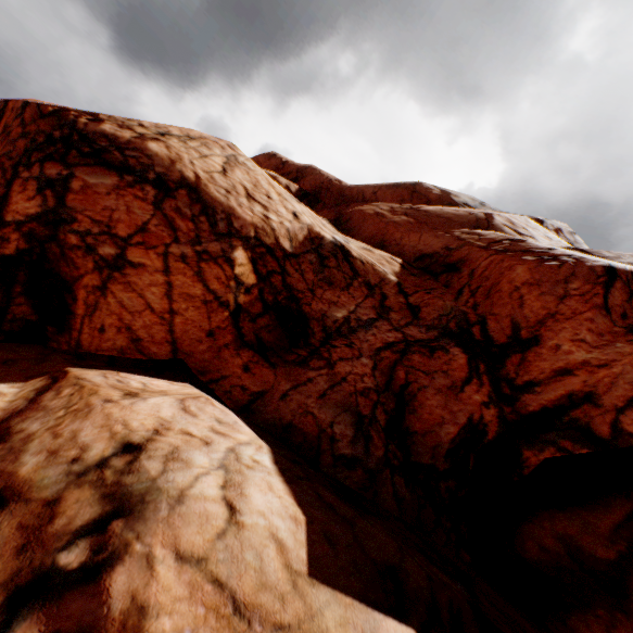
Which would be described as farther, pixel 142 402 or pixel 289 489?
pixel 142 402

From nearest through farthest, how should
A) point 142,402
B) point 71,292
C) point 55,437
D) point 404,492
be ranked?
point 55,437 → point 142,402 → point 71,292 → point 404,492

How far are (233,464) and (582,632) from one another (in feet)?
31.4

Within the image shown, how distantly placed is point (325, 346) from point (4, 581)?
6974mm

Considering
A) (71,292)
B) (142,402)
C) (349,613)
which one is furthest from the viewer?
(71,292)

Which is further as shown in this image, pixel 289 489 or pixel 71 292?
pixel 71 292

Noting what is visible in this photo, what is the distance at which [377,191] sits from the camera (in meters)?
21.1

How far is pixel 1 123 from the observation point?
27.6 feet

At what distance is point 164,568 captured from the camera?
331 centimetres

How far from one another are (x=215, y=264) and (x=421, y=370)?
5.85 m

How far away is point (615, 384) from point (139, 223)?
11.2 meters

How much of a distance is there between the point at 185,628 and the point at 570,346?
8.81 metres

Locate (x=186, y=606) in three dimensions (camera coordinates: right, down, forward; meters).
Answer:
(-1.20, 2.67, 3.15)

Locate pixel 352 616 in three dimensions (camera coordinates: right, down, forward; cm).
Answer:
(39, 324, 374)

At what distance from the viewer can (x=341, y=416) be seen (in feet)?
26.7

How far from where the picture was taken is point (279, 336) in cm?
933

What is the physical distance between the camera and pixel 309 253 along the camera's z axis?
9.71 meters

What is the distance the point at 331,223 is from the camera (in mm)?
16394

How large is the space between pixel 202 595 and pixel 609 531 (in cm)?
972

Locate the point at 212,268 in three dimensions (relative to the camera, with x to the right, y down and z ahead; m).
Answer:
(-2.36, -1.08, 7.82)

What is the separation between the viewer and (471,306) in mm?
9995

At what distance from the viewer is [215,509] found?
13.1ft
